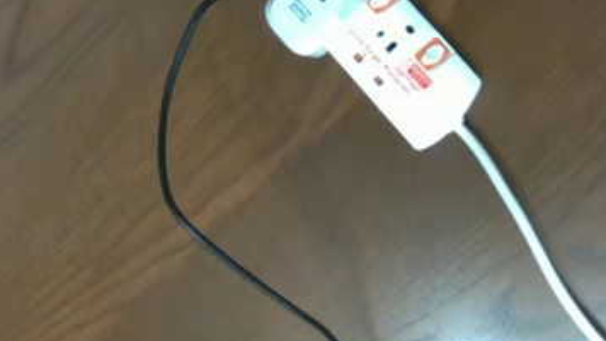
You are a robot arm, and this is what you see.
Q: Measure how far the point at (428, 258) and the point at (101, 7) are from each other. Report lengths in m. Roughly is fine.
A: 0.35 m
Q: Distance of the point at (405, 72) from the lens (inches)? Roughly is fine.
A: 15 in
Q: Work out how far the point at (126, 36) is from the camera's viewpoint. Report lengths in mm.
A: 488 mm
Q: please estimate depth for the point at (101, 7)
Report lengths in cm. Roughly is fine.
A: 49 cm
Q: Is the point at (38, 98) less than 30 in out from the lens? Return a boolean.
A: true
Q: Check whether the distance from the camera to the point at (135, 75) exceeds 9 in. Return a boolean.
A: true
